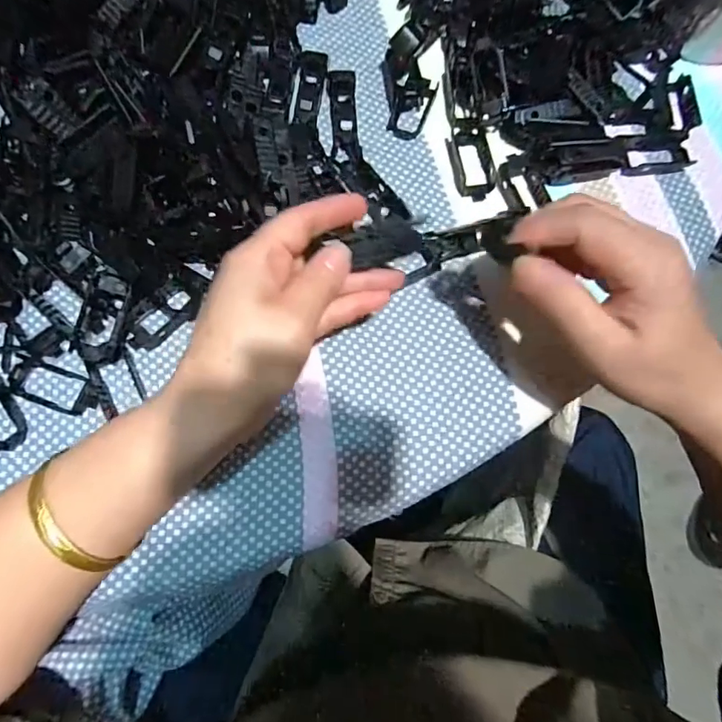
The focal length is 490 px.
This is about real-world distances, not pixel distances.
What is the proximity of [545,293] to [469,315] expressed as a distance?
8.3cm

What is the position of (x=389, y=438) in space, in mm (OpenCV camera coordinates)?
(16, 44, 273)

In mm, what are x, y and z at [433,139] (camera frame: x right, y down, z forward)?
(49, -150, 326)

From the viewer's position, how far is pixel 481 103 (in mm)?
323

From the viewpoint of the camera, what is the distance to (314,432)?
273 mm

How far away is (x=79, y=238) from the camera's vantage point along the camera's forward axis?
27.0 centimetres

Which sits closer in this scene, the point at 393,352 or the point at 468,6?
the point at 393,352

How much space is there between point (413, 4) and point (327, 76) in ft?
0.293

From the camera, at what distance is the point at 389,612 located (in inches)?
16.25

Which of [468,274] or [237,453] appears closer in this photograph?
[237,453]

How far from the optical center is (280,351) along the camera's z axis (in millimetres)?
194

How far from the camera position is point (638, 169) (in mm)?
322

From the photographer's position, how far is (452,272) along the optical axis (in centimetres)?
30.2

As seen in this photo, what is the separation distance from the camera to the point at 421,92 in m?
0.327

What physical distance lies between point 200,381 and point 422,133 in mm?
239

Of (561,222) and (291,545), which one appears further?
(291,545)

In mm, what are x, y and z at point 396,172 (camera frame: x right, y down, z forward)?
(23, -124, 317)

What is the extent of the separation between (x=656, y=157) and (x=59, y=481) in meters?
0.396

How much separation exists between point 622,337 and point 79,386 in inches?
11.00

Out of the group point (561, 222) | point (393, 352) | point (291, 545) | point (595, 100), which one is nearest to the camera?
point (561, 222)

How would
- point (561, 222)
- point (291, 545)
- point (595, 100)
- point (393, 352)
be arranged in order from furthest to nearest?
point (595, 100) > point (393, 352) > point (291, 545) > point (561, 222)

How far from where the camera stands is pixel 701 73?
13.87 inches

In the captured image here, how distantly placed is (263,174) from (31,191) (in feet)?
0.431
